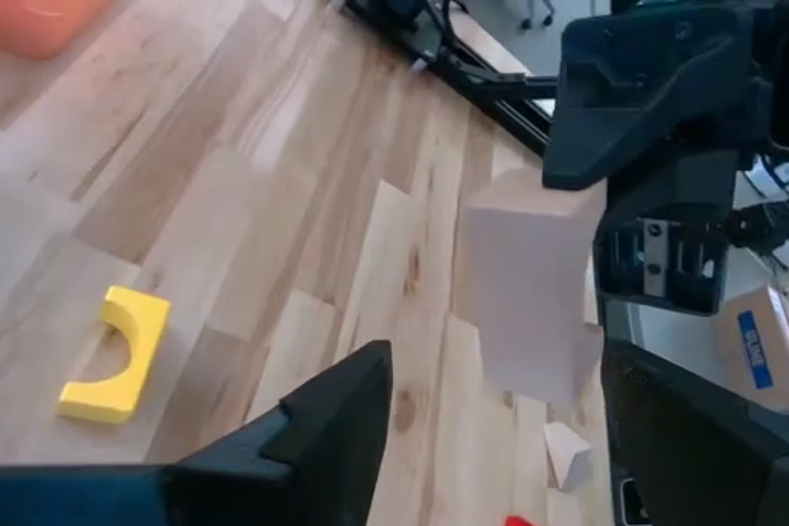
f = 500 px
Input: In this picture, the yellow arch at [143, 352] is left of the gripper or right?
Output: left
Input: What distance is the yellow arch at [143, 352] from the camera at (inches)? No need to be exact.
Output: 10 in
